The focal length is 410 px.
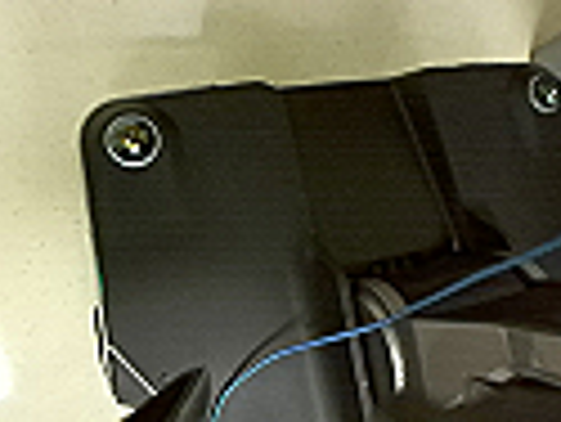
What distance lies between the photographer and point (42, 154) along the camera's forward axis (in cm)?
65.8

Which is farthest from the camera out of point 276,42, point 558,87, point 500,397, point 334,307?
point 276,42

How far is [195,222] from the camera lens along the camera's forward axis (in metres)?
0.420

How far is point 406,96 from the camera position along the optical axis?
54.7cm

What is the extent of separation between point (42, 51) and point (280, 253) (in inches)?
22.44

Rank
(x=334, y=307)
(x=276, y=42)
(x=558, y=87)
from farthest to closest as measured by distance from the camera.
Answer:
(x=276, y=42) > (x=558, y=87) > (x=334, y=307)

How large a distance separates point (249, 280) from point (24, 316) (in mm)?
433

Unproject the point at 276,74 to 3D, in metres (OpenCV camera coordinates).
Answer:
(-0.009, -0.265, 0.788)

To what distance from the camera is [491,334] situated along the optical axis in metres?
0.282

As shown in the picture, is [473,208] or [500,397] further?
[473,208]

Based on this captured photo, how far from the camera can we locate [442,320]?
0.318 metres

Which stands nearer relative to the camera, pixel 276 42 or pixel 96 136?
pixel 96 136

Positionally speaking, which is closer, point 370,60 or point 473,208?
point 473,208

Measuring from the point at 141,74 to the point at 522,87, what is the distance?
59.8 centimetres

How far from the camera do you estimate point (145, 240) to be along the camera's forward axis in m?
0.408

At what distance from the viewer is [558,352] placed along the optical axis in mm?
240

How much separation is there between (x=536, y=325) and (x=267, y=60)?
0.666 meters

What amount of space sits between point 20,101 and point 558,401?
0.778 m

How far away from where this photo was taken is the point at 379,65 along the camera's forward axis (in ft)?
2.799

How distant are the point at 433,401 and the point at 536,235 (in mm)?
295

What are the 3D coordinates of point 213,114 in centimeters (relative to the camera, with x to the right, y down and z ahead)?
(-7.4, -10.7, 44.8)

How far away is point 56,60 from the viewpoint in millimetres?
681

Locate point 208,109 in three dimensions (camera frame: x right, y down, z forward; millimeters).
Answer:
(-79, -112, 447)
